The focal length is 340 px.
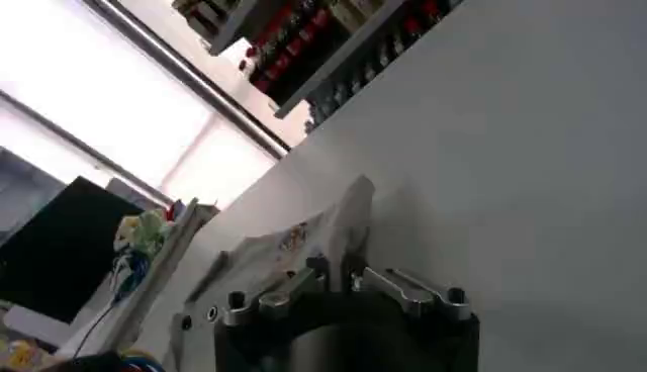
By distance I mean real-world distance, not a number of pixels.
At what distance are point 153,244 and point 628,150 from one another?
1312mm

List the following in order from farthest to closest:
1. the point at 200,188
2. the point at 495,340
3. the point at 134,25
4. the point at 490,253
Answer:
the point at 200,188 > the point at 134,25 > the point at 490,253 > the point at 495,340

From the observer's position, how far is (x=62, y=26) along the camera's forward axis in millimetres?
2014

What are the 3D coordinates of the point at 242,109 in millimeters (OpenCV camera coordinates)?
(-339, -330, 1334)

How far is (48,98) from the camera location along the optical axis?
240.4 centimetres

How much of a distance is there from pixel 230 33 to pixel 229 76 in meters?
0.807

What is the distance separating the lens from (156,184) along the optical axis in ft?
9.414

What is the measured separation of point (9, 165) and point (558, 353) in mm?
3831

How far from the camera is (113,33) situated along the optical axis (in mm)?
1998

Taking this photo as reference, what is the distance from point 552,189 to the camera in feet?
0.553

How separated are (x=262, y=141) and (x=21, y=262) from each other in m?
1.408

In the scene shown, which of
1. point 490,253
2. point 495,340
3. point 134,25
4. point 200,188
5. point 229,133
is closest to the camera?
point 495,340

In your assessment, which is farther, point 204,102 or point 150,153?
point 150,153

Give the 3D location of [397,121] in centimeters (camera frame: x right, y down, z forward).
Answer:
(7.3, -7.3, 34.8)

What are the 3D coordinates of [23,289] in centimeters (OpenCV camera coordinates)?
(-115.7, 37.0, 126.5)

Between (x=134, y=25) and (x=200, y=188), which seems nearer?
(x=134, y=25)

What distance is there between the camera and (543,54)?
235 millimetres

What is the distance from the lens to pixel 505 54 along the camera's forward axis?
0.271m

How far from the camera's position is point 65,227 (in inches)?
52.97

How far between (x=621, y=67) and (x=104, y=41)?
255.5cm

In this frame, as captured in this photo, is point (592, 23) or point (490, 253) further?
point (592, 23)

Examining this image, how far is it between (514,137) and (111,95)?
2720mm

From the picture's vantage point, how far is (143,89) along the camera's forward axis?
87.83 inches
